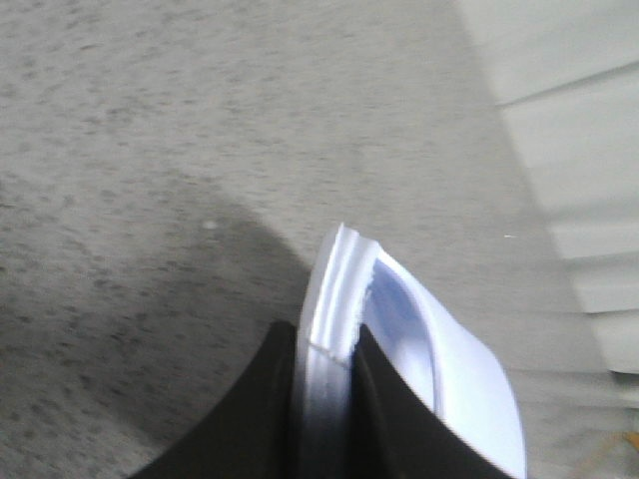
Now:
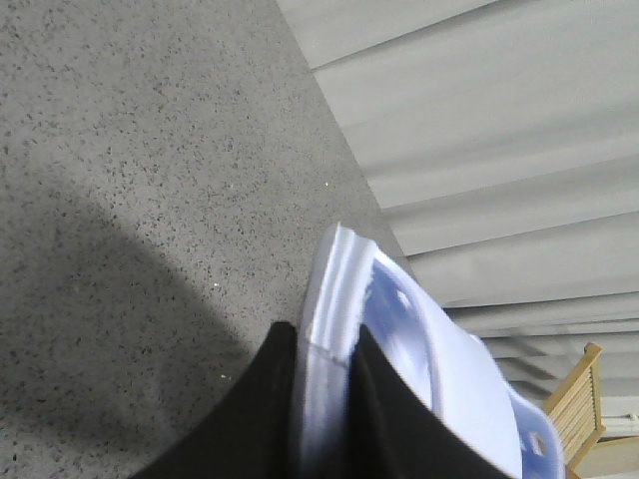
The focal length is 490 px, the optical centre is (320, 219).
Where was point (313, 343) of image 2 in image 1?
moved
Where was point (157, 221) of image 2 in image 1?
hidden
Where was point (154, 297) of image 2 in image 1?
hidden
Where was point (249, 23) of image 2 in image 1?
[438, 66]
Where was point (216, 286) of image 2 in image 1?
hidden
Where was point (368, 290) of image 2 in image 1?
moved
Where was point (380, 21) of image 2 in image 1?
[589, 53]
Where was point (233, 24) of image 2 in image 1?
[423, 69]
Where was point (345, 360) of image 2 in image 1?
moved
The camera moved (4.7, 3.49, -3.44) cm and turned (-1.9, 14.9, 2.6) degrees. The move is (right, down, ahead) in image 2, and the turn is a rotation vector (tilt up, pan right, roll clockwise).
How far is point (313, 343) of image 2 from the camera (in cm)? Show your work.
Match in image 1: it moved, so can't triangulate
Depth by eye ~ 9.5 cm
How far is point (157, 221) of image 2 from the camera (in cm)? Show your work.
Match in image 1: hidden, so can't triangulate
Depth by eye ~ 29.9 cm
